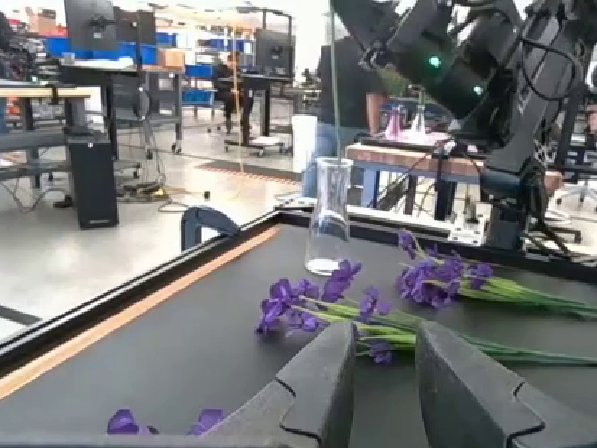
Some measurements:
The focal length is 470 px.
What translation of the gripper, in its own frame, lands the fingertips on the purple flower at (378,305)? right: 1.9 cm / down: 14.1 cm / forward: 32.5 cm
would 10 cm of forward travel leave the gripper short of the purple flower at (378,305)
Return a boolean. true
